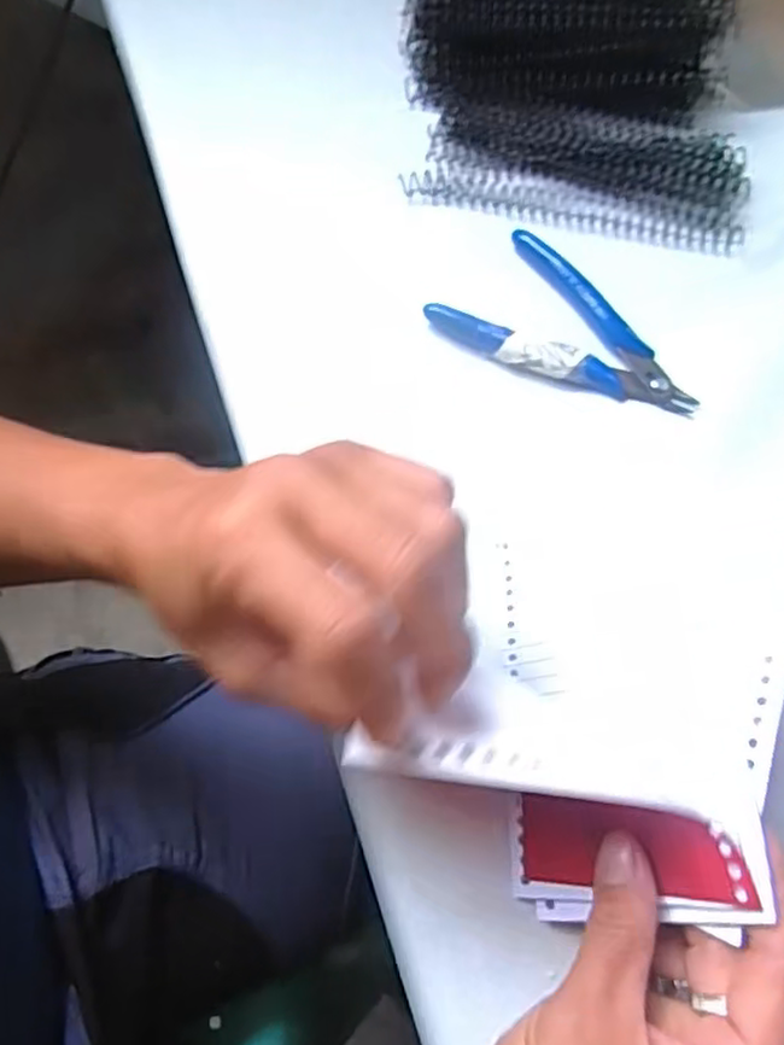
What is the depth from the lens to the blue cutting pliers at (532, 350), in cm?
35.2
